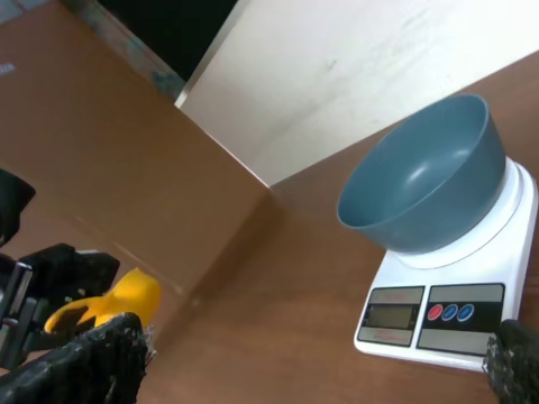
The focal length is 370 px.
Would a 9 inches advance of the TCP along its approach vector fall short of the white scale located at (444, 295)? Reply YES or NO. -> NO
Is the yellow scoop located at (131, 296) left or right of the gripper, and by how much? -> left by 6.7 inches
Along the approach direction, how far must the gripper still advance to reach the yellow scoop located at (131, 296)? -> approx. 7.2 inches
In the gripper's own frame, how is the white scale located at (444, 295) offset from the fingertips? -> right by 3.9 inches, down by 5.0 inches, forward by 6.8 inches
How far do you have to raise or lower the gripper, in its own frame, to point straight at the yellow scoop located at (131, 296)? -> down by 5.4 inches
